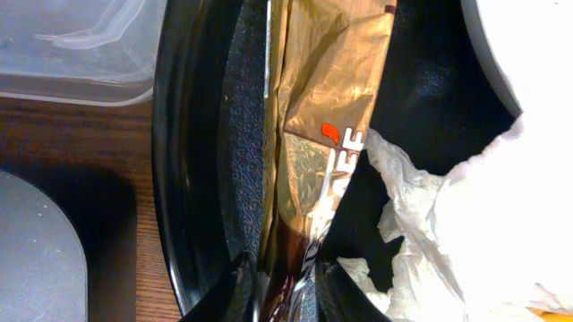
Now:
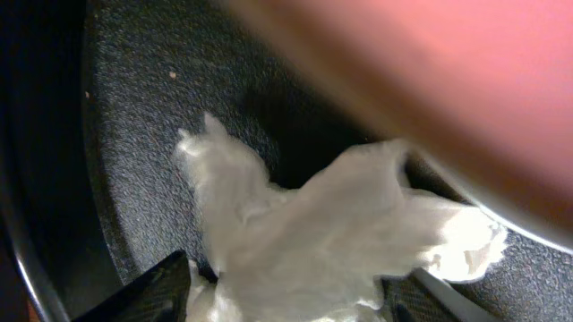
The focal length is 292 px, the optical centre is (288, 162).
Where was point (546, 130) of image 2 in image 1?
out of view
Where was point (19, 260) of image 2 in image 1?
[175, 271]
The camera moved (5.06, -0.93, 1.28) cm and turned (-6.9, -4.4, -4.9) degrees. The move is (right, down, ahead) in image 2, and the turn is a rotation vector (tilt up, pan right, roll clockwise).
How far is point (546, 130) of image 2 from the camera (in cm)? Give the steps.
Match in image 1: out of view, so can't triangulate
Estimated depth ≈ 8.4 cm
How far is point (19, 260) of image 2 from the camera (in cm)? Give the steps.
Match in image 1: (175, 271)
Lens distortion: small
With the camera's turn undone = (175, 271) rotated by (6.9, 4.4, 4.9) degrees = (197, 222)
Shift in x = 197 - 19 = 178 px
Pixels from centre = 197 - 288 = -91 px
Depth = (focal length × move right - pixels from centre × move ahead) / shift = (292 × 5.06 - (-91) × 1.28) / 178 = (1477.52 - (-116.48)) / 178 = 1594 / 178 = 9.0 cm
